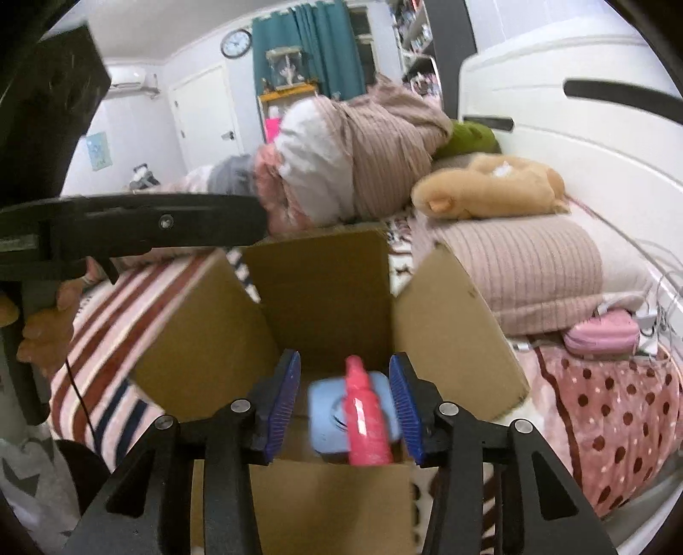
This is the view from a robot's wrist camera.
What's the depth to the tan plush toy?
0.382 meters

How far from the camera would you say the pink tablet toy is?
can't see any pink tablet toy

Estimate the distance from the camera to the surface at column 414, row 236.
0.550 meters

